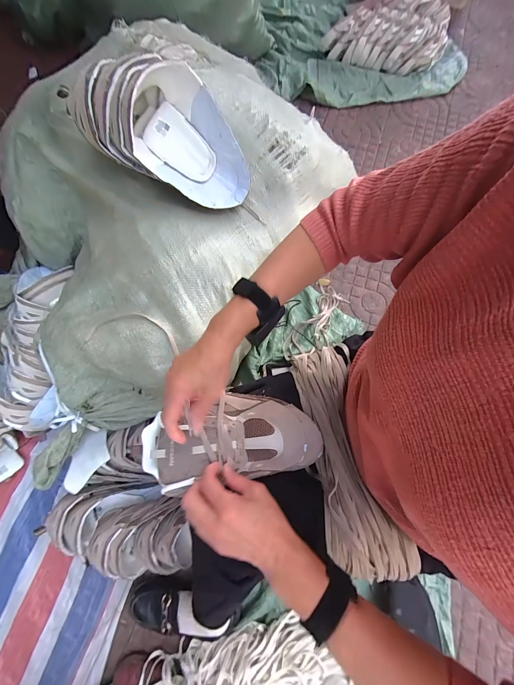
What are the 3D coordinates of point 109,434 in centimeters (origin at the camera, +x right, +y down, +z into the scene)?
(-35.9, 22.4, 66.1)

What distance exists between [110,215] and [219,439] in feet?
1.589

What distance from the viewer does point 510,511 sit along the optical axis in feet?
0.530

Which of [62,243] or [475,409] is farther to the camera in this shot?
[62,243]

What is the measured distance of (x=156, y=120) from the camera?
483 millimetres

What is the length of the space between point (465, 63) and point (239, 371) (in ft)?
5.378

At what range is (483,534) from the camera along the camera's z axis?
0.575 ft

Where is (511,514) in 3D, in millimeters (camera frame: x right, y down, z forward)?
(151, 102, 161)

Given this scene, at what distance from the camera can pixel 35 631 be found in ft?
2.076

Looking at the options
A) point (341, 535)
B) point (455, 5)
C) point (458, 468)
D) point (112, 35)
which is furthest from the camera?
point (455, 5)

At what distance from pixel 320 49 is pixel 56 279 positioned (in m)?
1.385

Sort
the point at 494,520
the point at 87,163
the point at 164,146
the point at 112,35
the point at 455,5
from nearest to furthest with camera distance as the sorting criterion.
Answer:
the point at 494,520 < the point at 164,146 < the point at 87,163 < the point at 112,35 < the point at 455,5

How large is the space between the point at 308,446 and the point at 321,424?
4.2 cm

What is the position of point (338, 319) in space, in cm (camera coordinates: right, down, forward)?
(26.0, -7.3, 86.1)

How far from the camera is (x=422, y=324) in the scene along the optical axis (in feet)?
0.741

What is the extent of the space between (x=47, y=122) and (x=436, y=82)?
145.5cm

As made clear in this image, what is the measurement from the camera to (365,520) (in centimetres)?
36.4

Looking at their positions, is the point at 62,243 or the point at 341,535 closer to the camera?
the point at 341,535

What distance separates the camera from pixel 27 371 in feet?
2.172

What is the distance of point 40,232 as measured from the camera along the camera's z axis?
0.733m

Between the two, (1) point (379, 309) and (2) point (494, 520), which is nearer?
(2) point (494, 520)

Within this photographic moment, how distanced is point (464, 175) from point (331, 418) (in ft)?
1.046

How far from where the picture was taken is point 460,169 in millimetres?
200
